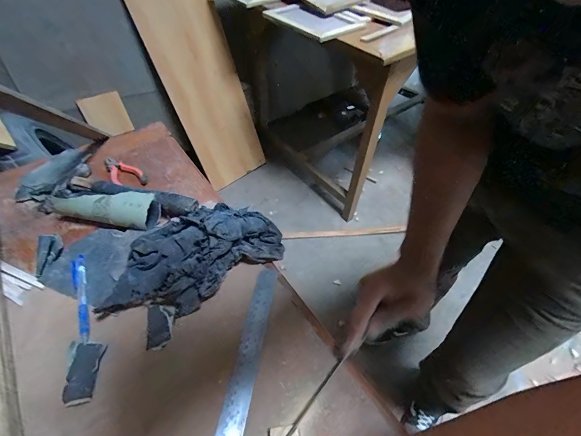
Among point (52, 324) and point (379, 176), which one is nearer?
point (52, 324)

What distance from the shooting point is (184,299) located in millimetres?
382

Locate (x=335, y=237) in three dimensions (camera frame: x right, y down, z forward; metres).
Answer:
(0.217, 0.092, 1.421)

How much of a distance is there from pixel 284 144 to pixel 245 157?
0.879 feet

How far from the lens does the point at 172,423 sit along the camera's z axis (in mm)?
311

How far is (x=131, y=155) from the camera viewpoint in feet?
1.988

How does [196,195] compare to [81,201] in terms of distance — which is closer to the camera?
[81,201]

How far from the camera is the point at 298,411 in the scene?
32.1 centimetres

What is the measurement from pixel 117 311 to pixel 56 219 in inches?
9.03

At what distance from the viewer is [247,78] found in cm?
159.5

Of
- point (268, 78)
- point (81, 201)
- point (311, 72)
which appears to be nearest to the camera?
point (81, 201)

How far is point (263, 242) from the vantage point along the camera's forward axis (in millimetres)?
462

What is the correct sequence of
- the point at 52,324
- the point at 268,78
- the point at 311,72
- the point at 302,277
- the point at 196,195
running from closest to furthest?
the point at 52,324 → the point at 196,195 → the point at 302,277 → the point at 268,78 → the point at 311,72

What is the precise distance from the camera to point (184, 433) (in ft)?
0.998

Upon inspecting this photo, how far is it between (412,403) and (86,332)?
3.250 feet

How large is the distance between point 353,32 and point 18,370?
1.105 meters

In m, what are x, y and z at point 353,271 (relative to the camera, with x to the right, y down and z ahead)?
(0.277, 0.238, 1.299)

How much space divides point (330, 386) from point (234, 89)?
1.632m

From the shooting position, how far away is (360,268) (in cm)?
130.9

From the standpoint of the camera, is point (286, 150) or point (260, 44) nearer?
point (260, 44)

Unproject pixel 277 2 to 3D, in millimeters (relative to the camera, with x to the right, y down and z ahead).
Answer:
(-54, -876, 1196)

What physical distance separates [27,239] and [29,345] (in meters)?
0.196

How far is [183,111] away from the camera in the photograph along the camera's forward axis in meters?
1.419
